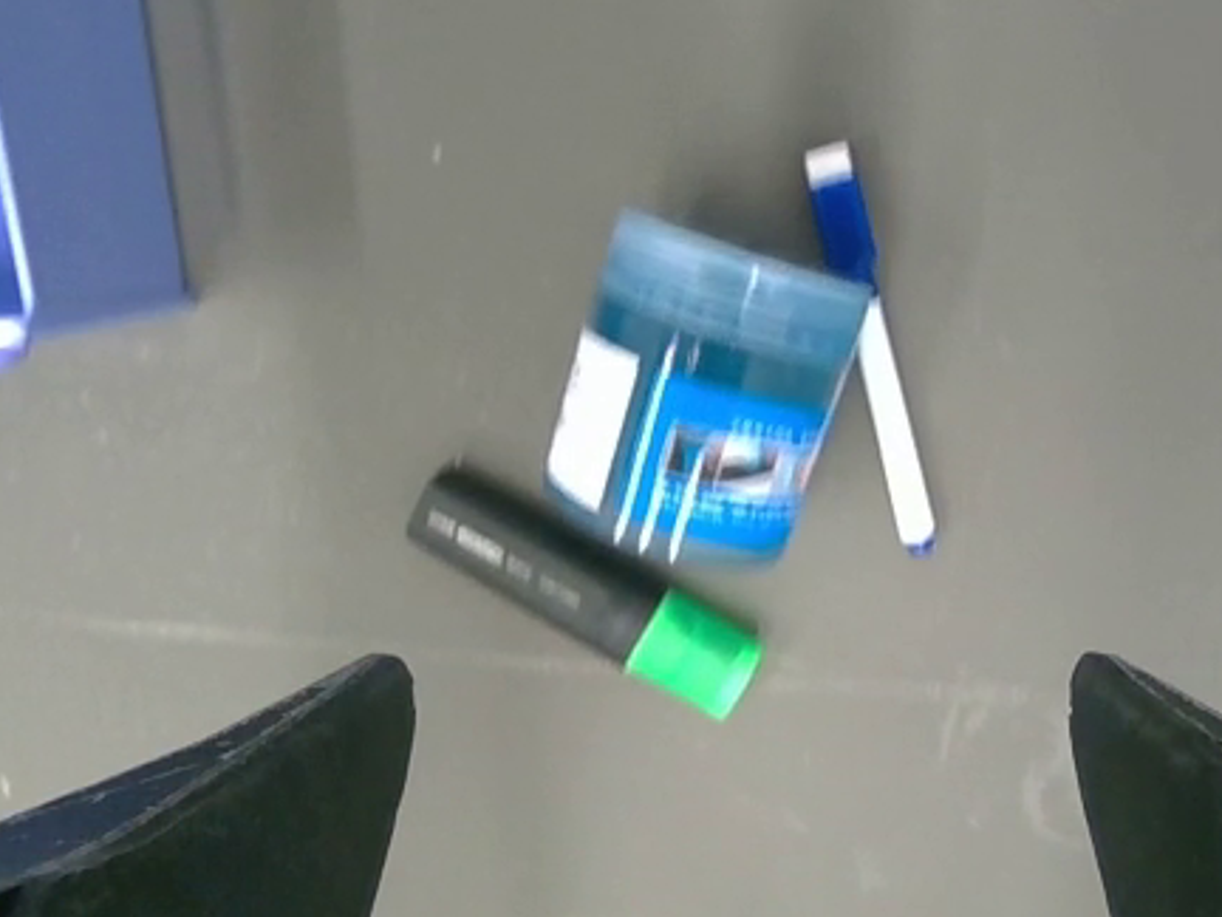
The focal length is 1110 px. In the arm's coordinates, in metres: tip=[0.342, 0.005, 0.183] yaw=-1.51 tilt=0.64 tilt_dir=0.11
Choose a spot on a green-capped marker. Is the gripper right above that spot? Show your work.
Green-capped marker: pixel (493, 530)
Spot straight below the gripper: (763, 499)
Gap right in the image ≈ -0.076 m
Gap up in the image ≈ -0.020 m
Image right, in the arm's axes = (cos(yaw), sin(yaw)) = (cos(-1.51), sin(-1.51)) = (0.061, -0.998)
Image up, in the arm's axes = (-sin(yaw), cos(yaw)) = (0.998, 0.061)
Move = gap right × image right + gap up × image up = -0.076 × (0.061, -0.998) + (-0.020) × (0.998, 0.061) = (-0.025, 0.075) m
Target = tip + move = (0.342, 0.005) + (-0.025, 0.075) = (0.317, 0.080) m
Length of the move = √((-0.025)² + 0.075²) = 0.079 m
Lined up (within 0.02 m)? 0.079 ≥ 0.02, so no
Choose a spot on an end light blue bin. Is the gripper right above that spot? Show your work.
End light blue bin: pixel (15, 174)
Spot straight below the gripper: (763, 499)
Gap right in the image ≈ -0.158 m
Gap up in the image ≈ 0.071 m
Image right, in the arm's axes = (cos(yaw), sin(yaw)) = (cos(-1.51), sin(-1.51)) = (0.061, -0.998)
Image up, in the arm's axes = (-sin(yaw), cos(yaw)) = (0.998, 0.061)
Move = gap right × image right + gap up × image up = -0.158 × (0.061, -0.998) + 0.071 × (0.998, 0.061) = (0.061, 0.162) m
Target = tip + move = (0.342, 0.005) + (0.061, 0.162) = (0.403, 0.167) m
Length of the move = √(0.061² + 0.162²) = 0.173 m
Lined up (within 0.02 m)? 0.173 ≥ 0.02, so no
